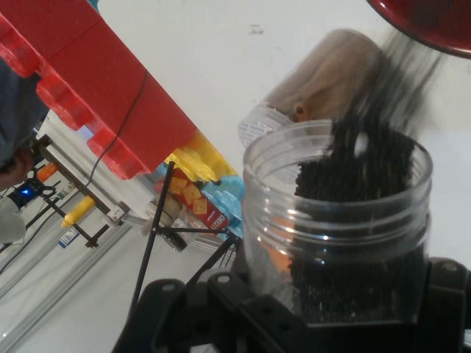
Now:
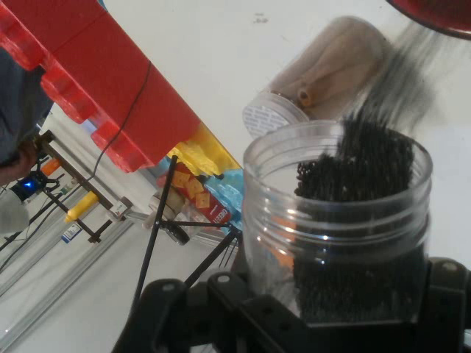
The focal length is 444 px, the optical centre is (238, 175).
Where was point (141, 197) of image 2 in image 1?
[138, 203]
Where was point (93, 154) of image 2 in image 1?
[90, 161]
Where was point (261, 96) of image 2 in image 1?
[257, 111]
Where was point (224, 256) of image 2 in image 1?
[222, 261]
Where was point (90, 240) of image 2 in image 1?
[87, 244]
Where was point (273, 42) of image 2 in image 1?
[269, 53]
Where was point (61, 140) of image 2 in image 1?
[58, 144]
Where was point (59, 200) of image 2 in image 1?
[56, 205]
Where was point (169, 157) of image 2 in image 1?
[166, 162]
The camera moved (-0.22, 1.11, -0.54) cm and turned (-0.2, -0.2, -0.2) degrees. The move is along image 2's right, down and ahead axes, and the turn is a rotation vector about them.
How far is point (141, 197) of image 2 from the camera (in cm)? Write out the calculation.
In image 1: (138, 203)
Lens distortion: small
With the camera's turn undone = (138, 203) rotated by (0.2, 0.2, 0.2) degrees = (140, 201)
Parallax in y = 201 - 197 = 4 px, too small to triangulate
Estimated depth: about 164.6 cm
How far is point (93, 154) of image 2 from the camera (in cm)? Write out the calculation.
In image 1: (90, 161)
Lens distortion: small
With the camera's turn undone = (90, 161) rotated by (0.2, 0.2, 0.2) degrees = (92, 159)
Parallax in y = 159 - 154 = 5 px, too small to triangulate
Estimated depth: about 168.2 cm
